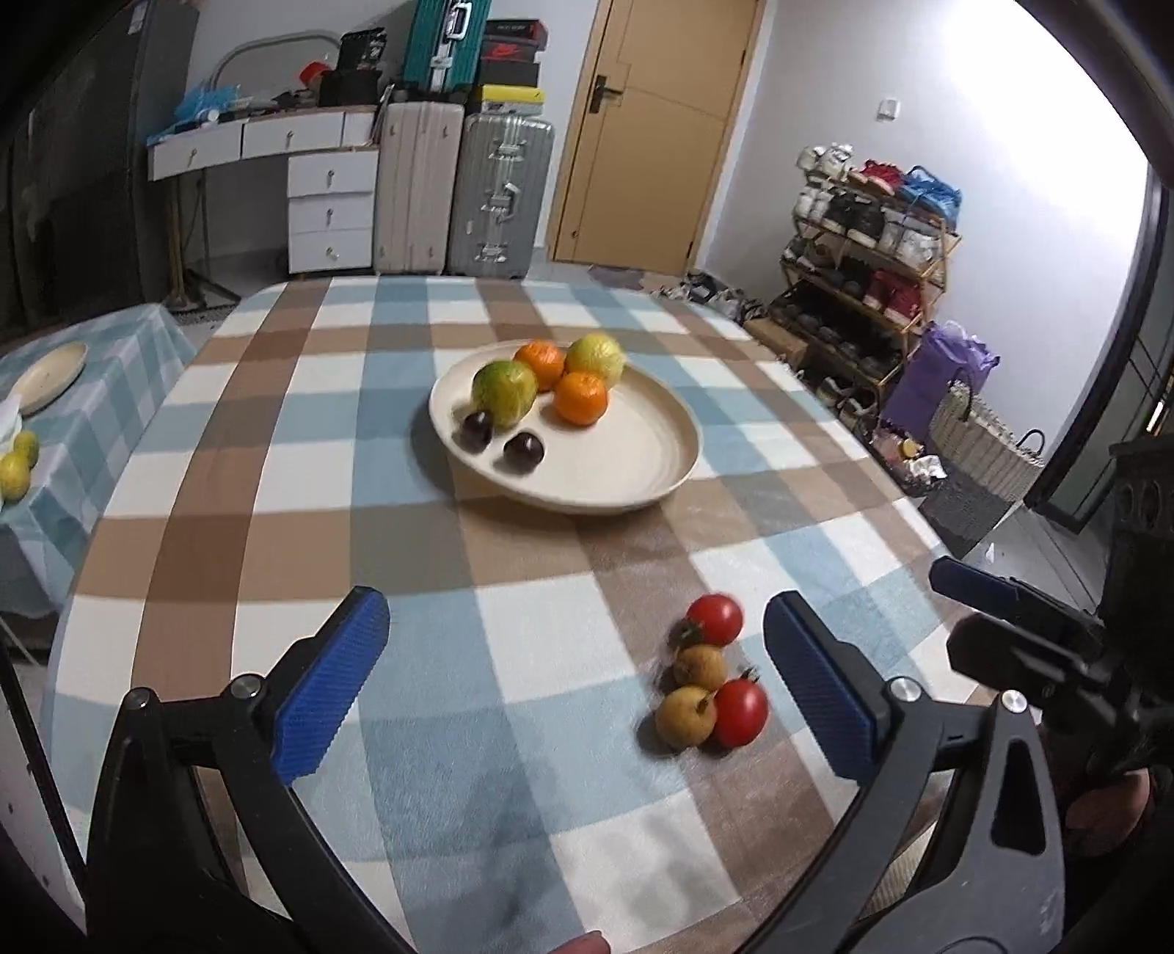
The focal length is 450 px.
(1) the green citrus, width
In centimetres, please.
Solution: 4.5
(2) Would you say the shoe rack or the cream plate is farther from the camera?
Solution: shoe rack
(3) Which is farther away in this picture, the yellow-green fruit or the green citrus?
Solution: yellow-green fruit
